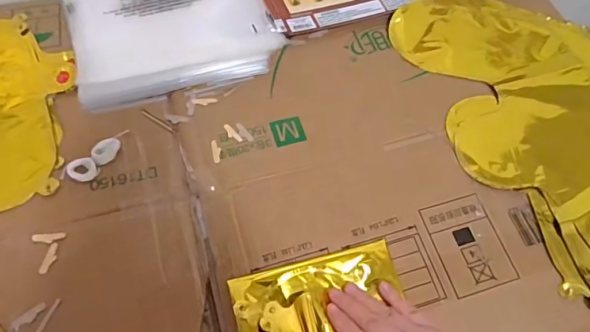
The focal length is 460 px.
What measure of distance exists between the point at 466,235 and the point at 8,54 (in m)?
0.55

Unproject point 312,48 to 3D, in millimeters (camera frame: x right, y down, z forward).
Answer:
(23, -143, 549)

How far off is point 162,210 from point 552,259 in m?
0.38

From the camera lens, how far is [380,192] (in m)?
0.46

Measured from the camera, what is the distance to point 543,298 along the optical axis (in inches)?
16.28

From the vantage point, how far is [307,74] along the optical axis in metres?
0.53

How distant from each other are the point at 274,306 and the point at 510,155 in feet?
0.95

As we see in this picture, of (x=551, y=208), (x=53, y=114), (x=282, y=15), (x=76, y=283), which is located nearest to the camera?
(x=76, y=283)

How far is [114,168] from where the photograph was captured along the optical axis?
468 mm

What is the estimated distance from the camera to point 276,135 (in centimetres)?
49.1

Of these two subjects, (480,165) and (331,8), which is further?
(331,8)

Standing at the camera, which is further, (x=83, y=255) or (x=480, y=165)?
(x=480, y=165)

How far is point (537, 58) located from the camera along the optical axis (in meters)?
0.55

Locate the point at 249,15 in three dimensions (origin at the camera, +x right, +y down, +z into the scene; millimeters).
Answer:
(-53, -180, 544)

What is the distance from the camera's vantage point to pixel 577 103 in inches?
20.08

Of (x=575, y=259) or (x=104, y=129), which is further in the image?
(x=104, y=129)

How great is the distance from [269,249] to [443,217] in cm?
17.4

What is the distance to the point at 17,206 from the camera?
1.465 ft

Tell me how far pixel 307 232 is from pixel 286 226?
21 mm

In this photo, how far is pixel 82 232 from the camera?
1.421 ft

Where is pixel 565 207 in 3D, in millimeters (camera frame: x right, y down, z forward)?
(274, 41, 448)

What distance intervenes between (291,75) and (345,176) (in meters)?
0.14

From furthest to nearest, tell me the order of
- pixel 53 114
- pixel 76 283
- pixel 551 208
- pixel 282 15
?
pixel 282 15 → pixel 53 114 → pixel 551 208 → pixel 76 283
